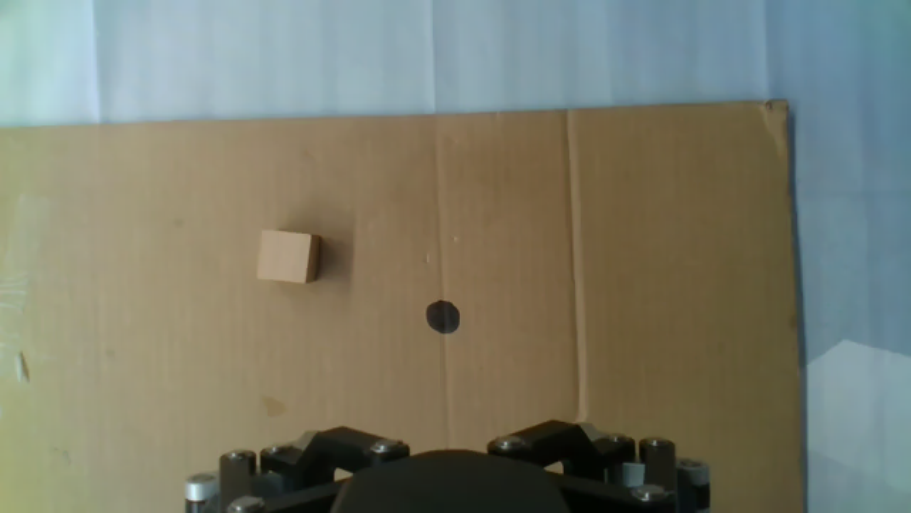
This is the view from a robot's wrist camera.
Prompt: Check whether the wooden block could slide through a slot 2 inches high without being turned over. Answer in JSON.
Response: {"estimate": true}

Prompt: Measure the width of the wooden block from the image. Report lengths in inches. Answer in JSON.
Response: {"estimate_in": 1.3}

